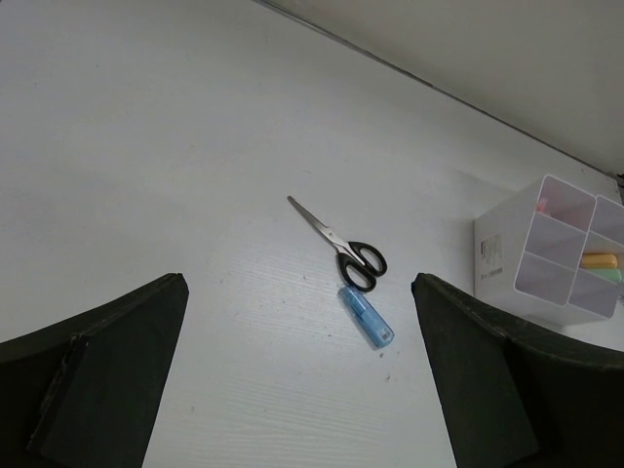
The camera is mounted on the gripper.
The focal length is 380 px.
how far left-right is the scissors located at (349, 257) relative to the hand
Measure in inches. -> right: 2 in
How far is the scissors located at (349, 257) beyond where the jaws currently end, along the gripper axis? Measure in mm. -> around 203 mm
